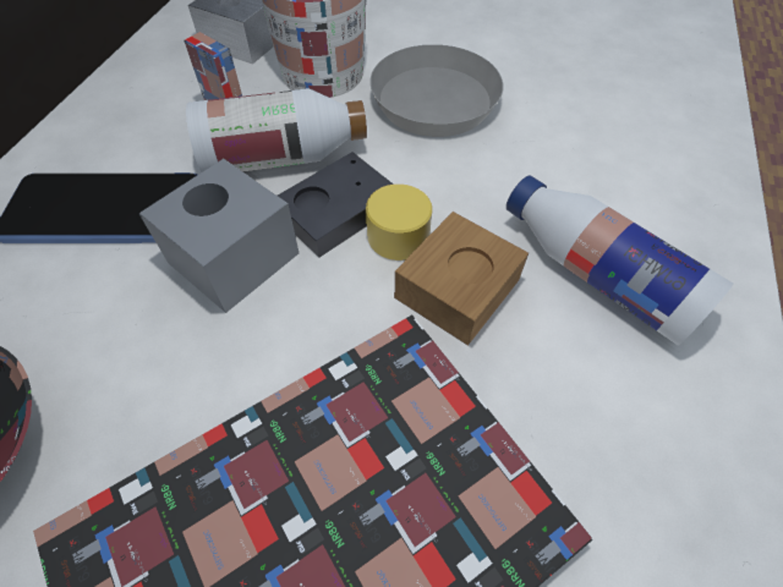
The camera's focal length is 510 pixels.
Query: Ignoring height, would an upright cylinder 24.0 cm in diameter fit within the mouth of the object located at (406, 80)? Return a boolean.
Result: false
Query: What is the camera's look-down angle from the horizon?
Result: 56 deg
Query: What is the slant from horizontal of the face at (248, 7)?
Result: 1 deg
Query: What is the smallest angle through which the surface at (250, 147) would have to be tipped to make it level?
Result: 73 deg
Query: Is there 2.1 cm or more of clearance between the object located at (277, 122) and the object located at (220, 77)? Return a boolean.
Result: false
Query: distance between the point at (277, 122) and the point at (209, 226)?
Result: 11.0 cm
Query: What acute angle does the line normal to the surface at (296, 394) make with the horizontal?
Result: 90 deg
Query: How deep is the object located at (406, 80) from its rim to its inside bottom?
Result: 1.8 cm
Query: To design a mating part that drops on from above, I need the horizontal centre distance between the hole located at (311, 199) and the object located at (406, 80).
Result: 17.6 cm
